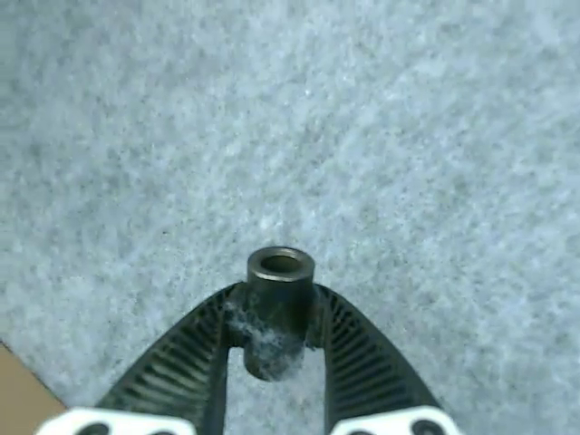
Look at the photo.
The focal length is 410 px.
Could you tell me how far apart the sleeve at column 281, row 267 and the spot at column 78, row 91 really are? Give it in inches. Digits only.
4.7
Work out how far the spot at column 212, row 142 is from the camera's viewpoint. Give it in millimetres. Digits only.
151
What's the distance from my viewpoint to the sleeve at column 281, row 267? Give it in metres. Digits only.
0.115
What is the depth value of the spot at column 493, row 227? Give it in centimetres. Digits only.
12.9
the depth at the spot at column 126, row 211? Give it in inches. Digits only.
6.5
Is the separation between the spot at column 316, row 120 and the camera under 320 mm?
yes
